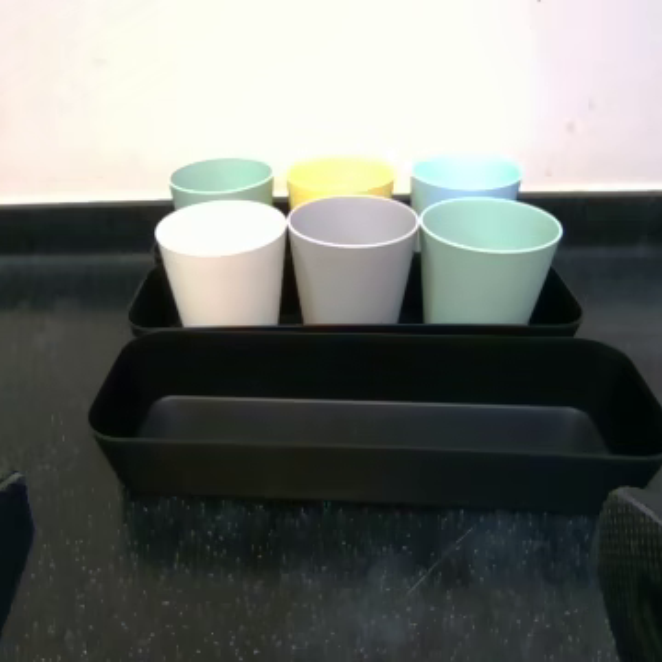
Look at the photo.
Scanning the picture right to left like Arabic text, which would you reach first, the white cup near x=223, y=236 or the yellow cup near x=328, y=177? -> the yellow cup
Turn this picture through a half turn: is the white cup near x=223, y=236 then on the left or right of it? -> right
